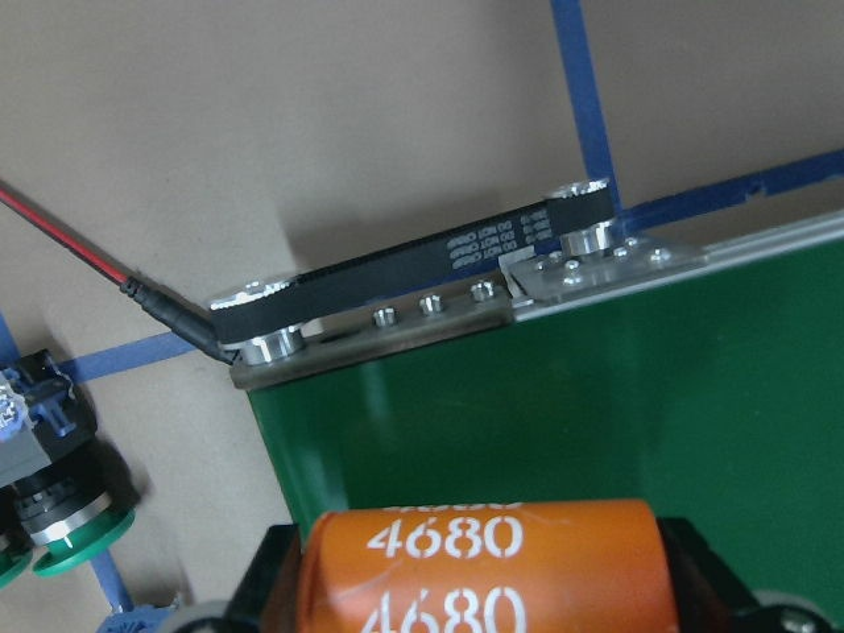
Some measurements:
Counting only the direction the gripper points, the black connector is ahead of the jaw tips by 7.7 cm.
The depth at the orange cylinder is 12.6 cm.
The gripper is lined up with the black connector once it moves 10.4 cm to the left and 4.7 cm up.
